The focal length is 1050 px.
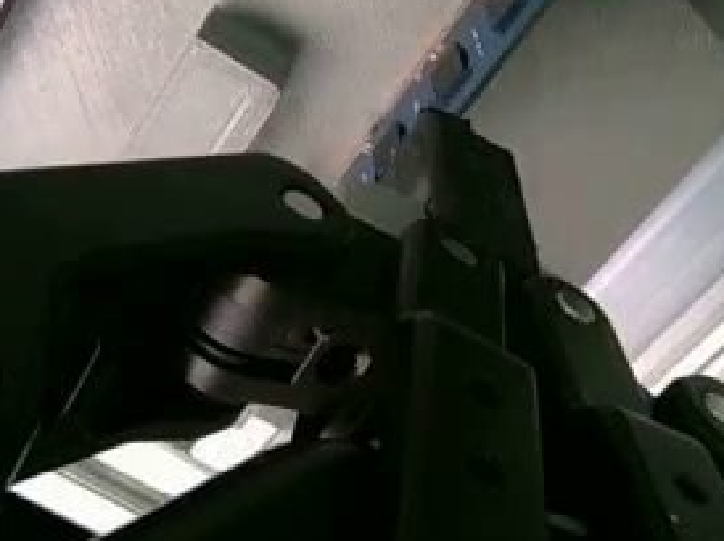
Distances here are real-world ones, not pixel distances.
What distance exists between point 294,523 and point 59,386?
3.0 centimetres

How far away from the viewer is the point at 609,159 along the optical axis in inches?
7.71

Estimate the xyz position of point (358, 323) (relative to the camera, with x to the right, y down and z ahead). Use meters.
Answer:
(0.000, 0.006, 0.114)

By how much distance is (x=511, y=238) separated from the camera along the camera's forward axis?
137mm

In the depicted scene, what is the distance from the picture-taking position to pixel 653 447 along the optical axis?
0.334 feet

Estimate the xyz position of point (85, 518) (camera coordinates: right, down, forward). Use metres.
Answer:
(-0.067, 0.061, 0.257)

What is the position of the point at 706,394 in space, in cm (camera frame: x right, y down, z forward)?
(4.2, 1.5, 12.7)

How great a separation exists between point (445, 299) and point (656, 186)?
10.0cm

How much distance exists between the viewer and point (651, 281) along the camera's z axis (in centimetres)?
21.4

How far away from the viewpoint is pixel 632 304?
21.7 cm

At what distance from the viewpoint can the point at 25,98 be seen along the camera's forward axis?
0.194m

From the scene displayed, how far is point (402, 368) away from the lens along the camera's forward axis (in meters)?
0.098

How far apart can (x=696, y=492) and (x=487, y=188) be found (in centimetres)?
5.9

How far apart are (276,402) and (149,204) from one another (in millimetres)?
26

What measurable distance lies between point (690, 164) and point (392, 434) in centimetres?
12.6

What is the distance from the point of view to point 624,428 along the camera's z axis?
0.103 meters

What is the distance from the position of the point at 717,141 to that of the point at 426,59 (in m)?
0.057

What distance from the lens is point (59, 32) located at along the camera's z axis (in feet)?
0.613
